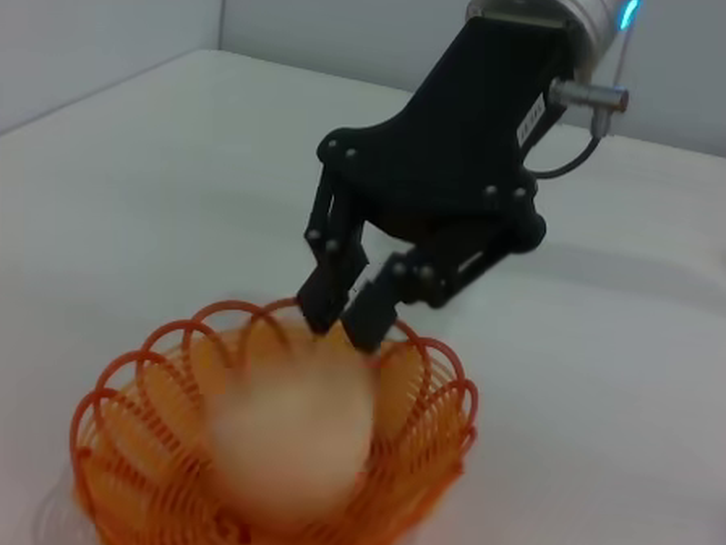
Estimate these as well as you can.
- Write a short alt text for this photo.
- Black robot gripper over an orange basket
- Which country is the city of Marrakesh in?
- Marrakesh is in Morocco.
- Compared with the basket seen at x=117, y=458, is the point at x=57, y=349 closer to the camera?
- no
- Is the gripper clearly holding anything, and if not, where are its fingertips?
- It isn't clearly holding anything; its fingertips are just above a blurry pale, rounded object.
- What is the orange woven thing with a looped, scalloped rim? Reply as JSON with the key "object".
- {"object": "basket"}
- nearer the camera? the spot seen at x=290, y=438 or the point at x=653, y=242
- the spot seen at x=290, y=438
